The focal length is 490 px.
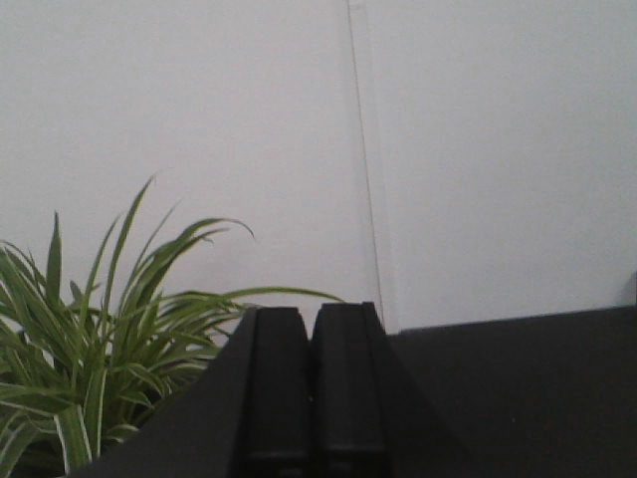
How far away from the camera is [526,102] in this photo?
79.6 centimetres

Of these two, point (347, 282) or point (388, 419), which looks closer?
point (388, 419)

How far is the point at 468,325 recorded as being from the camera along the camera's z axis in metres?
0.873

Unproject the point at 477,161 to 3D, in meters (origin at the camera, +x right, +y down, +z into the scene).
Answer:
(0.281, -0.092, 0.816)

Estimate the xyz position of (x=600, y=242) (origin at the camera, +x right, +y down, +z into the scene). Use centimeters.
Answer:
(49.9, 4.3, 84.2)

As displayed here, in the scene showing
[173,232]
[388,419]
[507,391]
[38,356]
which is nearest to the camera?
[388,419]

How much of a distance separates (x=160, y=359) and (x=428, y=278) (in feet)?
1.700

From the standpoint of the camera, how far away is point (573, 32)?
2.547 feet

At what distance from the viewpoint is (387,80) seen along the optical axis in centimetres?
79.2

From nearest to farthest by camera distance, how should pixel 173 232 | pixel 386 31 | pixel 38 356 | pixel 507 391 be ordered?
pixel 38 356 → pixel 507 391 → pixel 386 31 → pixel 173 232

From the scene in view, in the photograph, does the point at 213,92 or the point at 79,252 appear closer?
the point at 213,92

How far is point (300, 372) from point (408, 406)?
0.073 feet

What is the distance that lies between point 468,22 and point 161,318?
2.087 feet

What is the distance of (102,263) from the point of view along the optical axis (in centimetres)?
83.9

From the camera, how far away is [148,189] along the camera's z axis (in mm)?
825

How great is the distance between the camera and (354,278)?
858 mm

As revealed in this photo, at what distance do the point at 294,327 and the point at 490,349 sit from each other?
2.506ft

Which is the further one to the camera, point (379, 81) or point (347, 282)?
point (347, 282)

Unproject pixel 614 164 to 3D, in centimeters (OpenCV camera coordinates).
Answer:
(50.6, -8.6, 81.5)

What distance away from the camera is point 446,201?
83.0cm

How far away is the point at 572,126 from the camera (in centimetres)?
80.3

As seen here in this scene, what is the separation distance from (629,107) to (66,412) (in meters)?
0.883

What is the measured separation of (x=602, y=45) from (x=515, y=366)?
521 millimetres
